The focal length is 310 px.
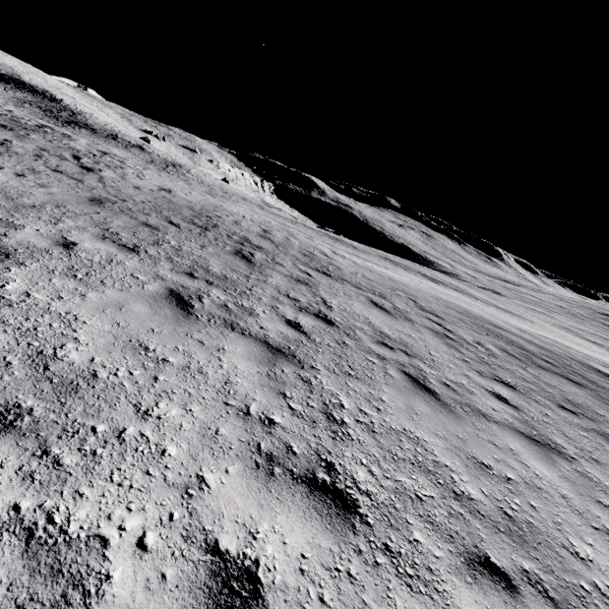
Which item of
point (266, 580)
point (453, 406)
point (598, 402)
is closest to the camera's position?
point (266, 580)

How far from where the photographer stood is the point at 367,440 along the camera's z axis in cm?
336

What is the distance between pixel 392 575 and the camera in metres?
2.10

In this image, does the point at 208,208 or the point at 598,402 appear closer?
the point at 598,402

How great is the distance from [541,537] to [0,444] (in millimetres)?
4450

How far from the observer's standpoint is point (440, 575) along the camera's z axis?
2232 mm

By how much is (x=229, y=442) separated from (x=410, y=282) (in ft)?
55.1

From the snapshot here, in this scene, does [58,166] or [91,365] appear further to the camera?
[58,166]

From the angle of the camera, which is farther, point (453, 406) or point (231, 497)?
point (453, 406)

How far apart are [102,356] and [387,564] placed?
2.99m

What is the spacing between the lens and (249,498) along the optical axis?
2255 mm

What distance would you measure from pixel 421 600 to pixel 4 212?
7968mm

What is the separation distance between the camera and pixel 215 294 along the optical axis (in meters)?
5.65

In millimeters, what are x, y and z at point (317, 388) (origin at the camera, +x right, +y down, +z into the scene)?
(163, 1056, 3967)

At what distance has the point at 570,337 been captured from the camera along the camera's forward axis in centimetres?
4314

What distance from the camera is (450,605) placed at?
205cm

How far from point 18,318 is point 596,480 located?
7324 millimetres

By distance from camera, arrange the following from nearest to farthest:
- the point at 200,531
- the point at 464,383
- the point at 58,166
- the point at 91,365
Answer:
1. the point at 200,531
2. the point at 91,365
3. the point at 464,383
4. the point at 58,166

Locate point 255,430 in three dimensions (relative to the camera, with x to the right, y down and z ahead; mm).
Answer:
(-453, 1161, 2899)

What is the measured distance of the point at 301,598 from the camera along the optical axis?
1.78 meters

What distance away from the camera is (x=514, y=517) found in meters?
3.07

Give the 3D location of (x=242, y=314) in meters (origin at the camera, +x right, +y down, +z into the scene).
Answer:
(-1.03, 0.17, 5.26)

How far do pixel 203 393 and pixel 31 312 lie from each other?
2032 millimetres
